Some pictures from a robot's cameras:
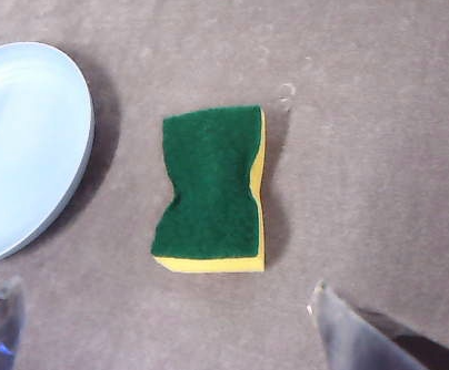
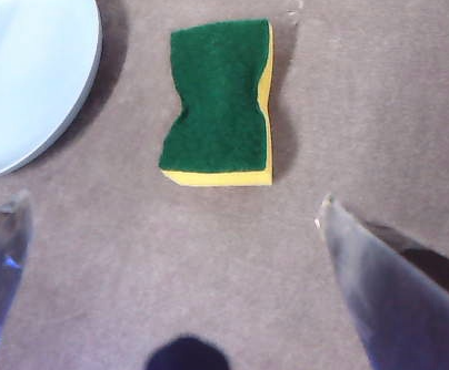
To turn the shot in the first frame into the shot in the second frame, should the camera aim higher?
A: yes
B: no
B
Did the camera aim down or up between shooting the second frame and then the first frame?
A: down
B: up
B
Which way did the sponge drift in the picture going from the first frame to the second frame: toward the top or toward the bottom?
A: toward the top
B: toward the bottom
A
